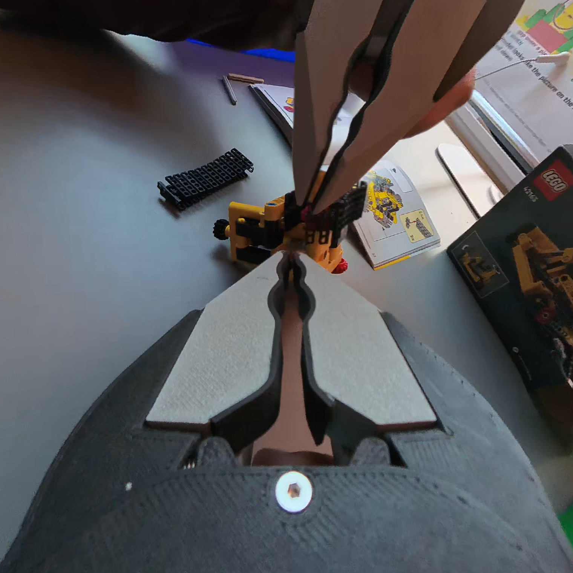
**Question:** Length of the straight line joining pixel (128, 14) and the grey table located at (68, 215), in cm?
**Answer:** Around 17.3 cm

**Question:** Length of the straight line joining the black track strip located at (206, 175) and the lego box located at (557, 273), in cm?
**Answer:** Around 26.0 cm

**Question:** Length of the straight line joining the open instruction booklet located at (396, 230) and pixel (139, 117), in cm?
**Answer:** Around 23.6 cm

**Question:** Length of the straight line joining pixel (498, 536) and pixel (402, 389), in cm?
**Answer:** Around 3.0 cm

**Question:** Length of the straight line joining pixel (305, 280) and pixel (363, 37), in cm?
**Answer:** Around 9.6 cm

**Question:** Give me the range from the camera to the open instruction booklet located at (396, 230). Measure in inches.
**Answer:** Around 10.8 in

